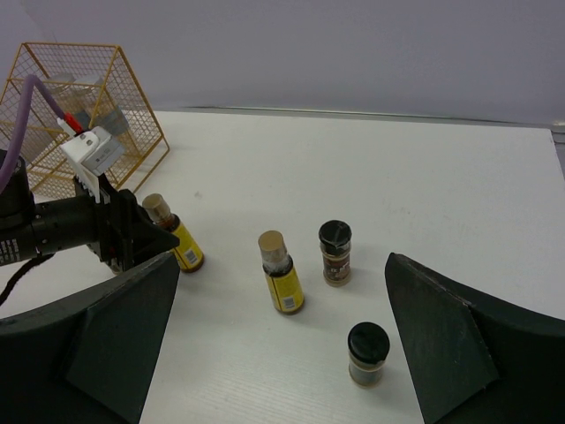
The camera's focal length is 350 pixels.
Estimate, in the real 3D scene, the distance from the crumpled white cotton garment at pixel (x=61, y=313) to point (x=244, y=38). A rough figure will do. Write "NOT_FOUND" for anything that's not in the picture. NOT_FOUND
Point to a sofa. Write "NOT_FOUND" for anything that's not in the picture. NOT_FOUND
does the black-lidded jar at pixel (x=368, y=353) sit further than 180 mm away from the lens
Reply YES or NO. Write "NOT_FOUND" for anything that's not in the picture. YES.
